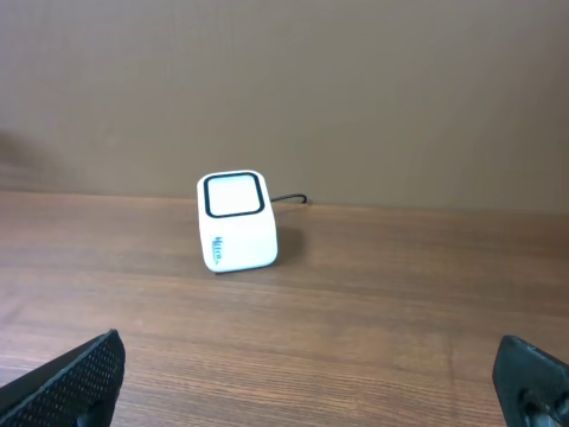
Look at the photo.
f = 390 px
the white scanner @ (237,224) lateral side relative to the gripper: Left.
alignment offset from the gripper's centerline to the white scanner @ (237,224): Left by 9 cm, down by 13 cm.
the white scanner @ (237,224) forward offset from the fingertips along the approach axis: 34 cm.
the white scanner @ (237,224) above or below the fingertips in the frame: Above.
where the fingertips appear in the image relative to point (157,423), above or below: Above.
